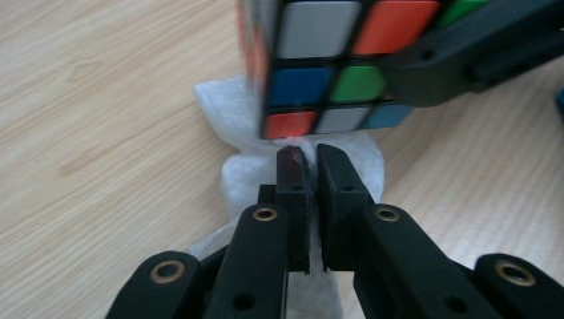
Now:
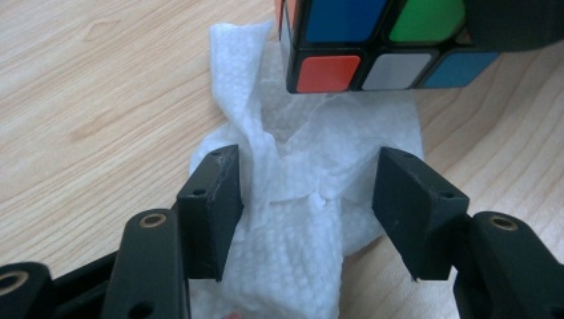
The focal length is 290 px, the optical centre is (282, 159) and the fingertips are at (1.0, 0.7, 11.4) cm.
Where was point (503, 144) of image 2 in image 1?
[434, 162]
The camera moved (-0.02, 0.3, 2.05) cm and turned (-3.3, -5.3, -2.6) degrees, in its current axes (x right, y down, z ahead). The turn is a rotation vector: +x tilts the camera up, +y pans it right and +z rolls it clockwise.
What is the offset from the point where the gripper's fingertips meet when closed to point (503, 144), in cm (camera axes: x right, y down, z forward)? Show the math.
In image 1: (434, 162)
Lens distortion: small
Corrected for the turn = (434, 162) rotated by (3.3, 5.3, 2.6) degrees = (470, 153)
Parallax in x = 470 - 503 = -33 px
Pixels from centre = 470 - 282 = 188 px
Depth = (focal length · move right - pixels from centre · move ahead) / parallax = (290 · (-0.02) - 188 · 2.05) / (-33) = (-5.8 - 385.4) / (-33) = -391.2 / (-33) = 11.9 cm
Right of the camera = (x - centre x) · depth / focal length = (503 - 282) · 11.9 / 290 = 9.1 cm
Down from the camera = (y - centre y) · depth / focal length = (144 - 159) · 11.9 / 290 = -0.6 cm
From the fingertips = (right, down, depth) - fingertips = (9.1, -0.6, 11.9) - (1.0, 0.7, 11.4) = (8.1, -1.3, 0.5) cm
Would closing now pinch that exact spot? no
